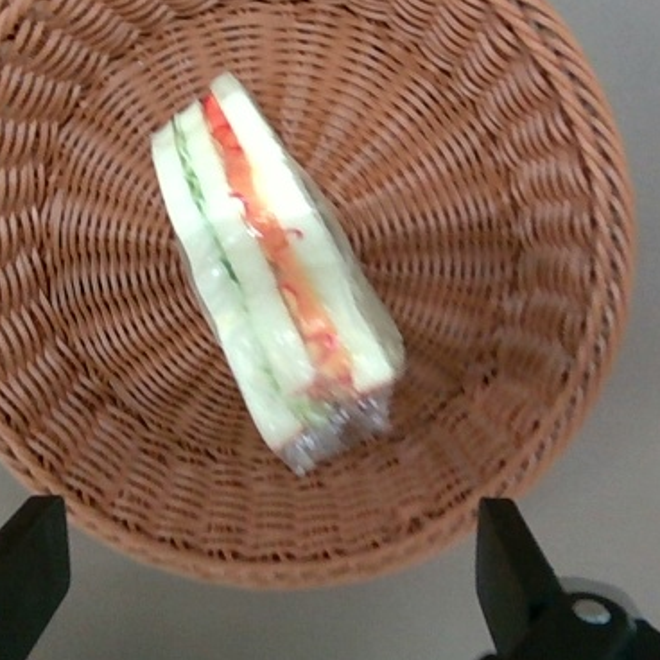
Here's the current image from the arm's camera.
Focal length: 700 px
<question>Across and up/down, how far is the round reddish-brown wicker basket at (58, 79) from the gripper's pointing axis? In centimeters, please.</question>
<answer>left 10.2 centimeters and up 11.6 centimeters</answer>
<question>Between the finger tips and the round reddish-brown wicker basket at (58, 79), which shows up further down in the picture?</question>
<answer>the finger tips</answer>
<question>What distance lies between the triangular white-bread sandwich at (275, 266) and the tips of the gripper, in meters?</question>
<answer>0.095 meters</answer>
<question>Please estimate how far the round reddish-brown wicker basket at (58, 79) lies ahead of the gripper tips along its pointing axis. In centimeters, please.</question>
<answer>15.3 centimeters</answer>
